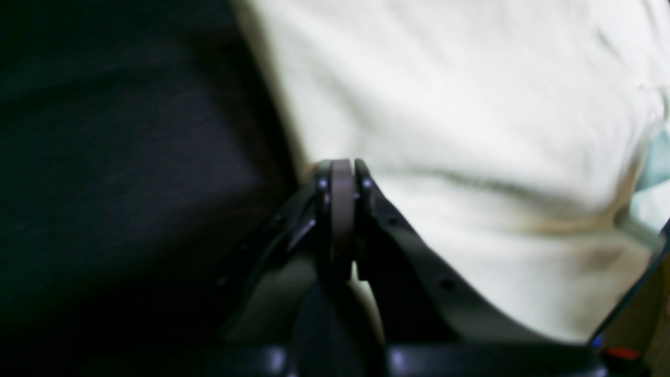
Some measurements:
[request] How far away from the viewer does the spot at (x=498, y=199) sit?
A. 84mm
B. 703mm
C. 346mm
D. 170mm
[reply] D. 170mm
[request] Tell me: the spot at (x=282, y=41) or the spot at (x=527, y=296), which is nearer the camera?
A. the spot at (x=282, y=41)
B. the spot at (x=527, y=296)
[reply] A. the spot at (x=282, y=41)
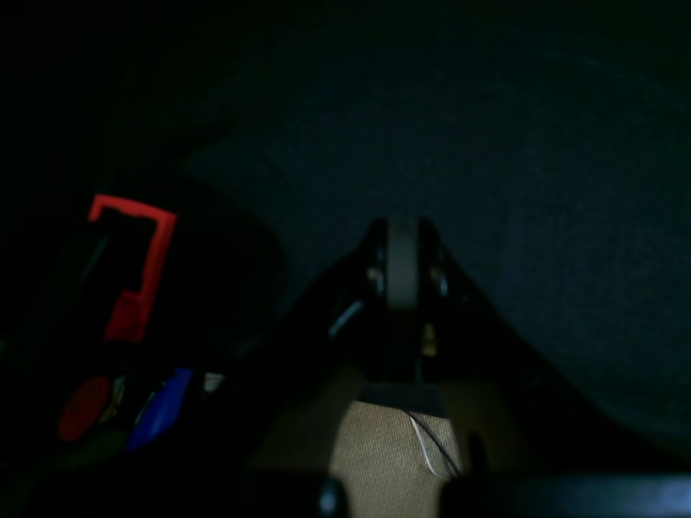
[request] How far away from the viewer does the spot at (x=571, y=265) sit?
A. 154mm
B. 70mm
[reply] A. 154mm
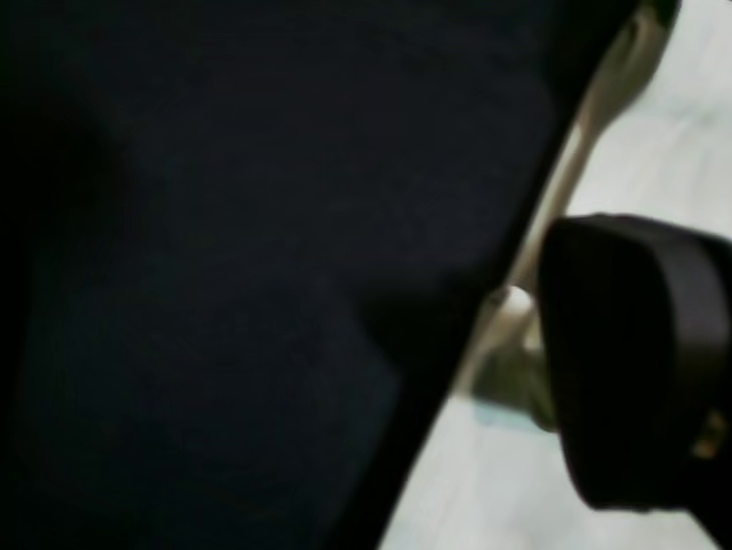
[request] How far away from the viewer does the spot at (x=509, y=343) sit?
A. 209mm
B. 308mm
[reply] A. 209mm
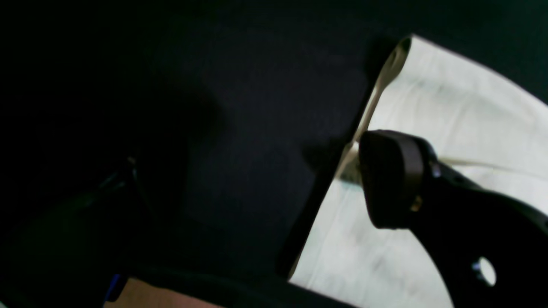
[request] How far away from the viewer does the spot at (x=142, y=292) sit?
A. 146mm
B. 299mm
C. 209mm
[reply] C. 209mm
